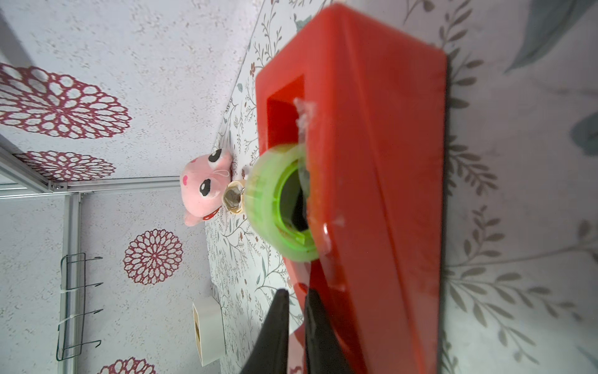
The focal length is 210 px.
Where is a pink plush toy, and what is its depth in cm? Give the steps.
Pixel: (206, 173)
Edges: (204, 155), (211, 217)
Span in the image = sqrt((211 - 204)^2 + (217 - 155)^2) = 62 px
Actual span: about 11.4 cm
Distance = focal length * actual span / span in the image = 210 * 11.4 / 62 = 38.6 cm
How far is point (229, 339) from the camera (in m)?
0.519
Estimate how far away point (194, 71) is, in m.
0.380
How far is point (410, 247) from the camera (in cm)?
8.0
